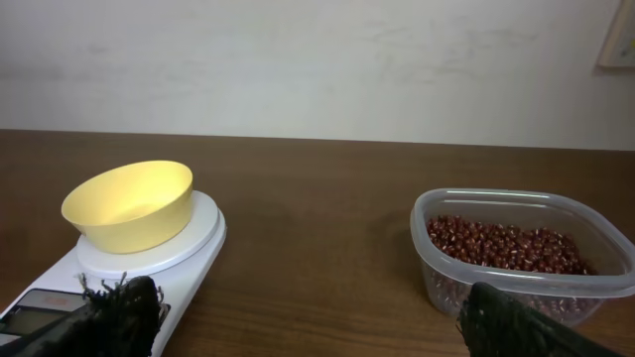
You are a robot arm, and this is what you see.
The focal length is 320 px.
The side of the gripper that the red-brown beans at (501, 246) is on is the right.
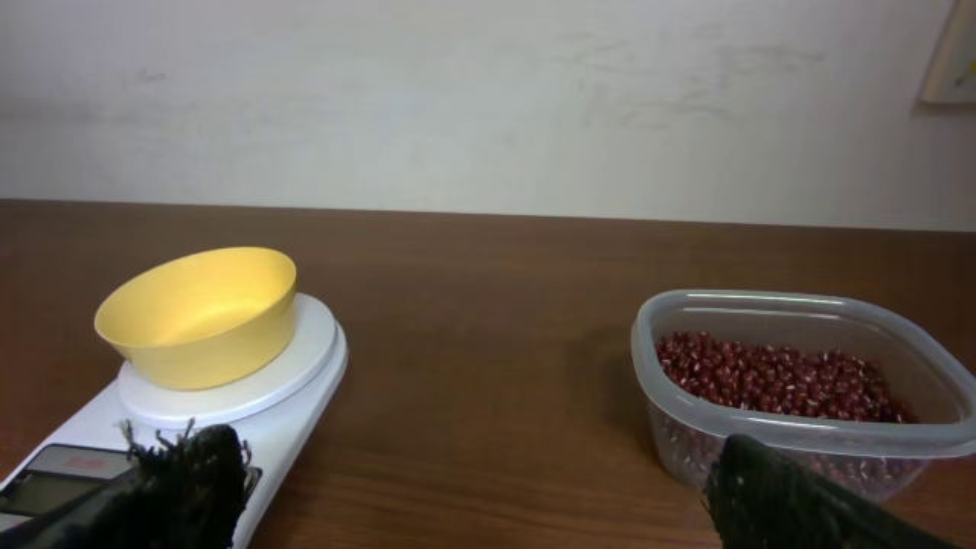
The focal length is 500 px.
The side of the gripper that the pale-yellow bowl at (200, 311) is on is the left.
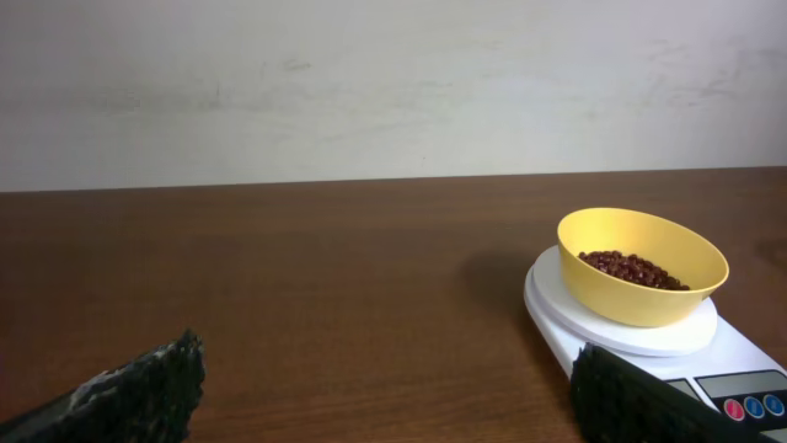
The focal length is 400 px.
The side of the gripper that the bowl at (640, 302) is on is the right.
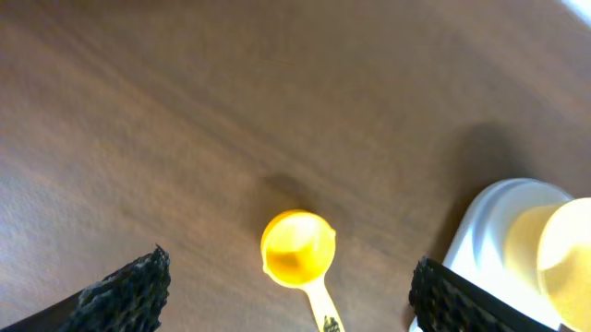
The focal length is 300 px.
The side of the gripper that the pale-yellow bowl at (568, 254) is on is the right.
